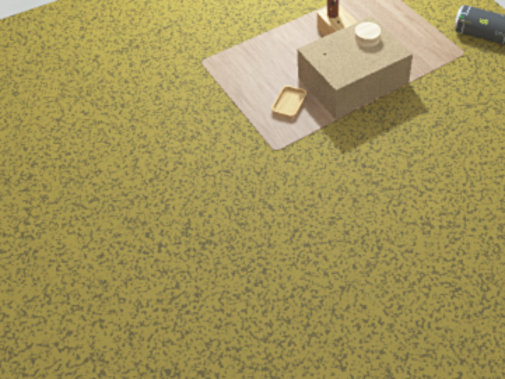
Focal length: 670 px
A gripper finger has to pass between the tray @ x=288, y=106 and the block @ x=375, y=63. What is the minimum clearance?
0.01 m
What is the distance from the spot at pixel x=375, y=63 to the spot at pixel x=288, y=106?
0.17 m
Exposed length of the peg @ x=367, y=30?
0.02 m
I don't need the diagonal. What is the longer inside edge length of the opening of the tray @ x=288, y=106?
0.06 m
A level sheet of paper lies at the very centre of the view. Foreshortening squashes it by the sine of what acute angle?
53 deg
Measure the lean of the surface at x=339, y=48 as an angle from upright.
90 deg
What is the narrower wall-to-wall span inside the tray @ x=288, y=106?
0.04 m
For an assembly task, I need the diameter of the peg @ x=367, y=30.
0.04 m
